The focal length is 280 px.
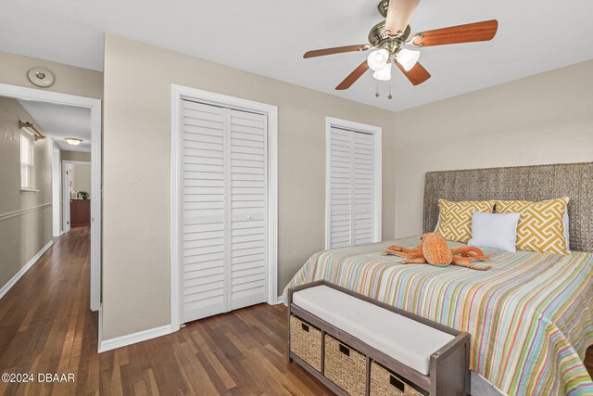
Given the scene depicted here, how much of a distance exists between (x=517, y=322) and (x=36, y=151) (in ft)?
22.5

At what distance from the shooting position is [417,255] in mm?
2115

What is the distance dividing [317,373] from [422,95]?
3231 millimetres

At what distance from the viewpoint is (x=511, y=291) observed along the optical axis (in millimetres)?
1451

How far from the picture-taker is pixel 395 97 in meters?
3.59

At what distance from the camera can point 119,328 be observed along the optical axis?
7.16ft

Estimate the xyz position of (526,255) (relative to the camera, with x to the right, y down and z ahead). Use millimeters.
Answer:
(1837, 458, 2262)

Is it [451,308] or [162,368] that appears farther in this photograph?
[162,368]

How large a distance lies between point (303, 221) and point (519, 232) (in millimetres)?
2027

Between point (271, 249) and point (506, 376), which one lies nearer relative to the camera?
point (506, 376)

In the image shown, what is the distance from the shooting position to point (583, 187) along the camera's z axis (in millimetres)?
2576

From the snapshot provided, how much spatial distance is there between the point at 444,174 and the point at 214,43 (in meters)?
2.99

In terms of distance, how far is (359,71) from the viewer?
2018 mm

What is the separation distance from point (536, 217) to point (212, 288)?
2.98 m

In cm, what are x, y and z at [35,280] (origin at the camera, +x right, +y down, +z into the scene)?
(-337, 107, 366)

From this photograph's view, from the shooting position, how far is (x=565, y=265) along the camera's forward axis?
2002mm

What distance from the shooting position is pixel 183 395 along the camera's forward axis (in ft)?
5.42

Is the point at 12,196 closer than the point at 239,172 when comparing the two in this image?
No

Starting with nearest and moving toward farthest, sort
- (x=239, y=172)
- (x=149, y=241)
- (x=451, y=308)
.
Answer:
(x=451, y=308)
(x=149, y=241)
(x=239, y=172)

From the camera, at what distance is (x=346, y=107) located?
3.61 meters

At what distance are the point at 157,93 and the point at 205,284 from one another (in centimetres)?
171

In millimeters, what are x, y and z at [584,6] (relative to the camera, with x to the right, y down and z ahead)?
(1866, -1238, 1839)

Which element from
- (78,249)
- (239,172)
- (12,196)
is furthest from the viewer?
(78,249)
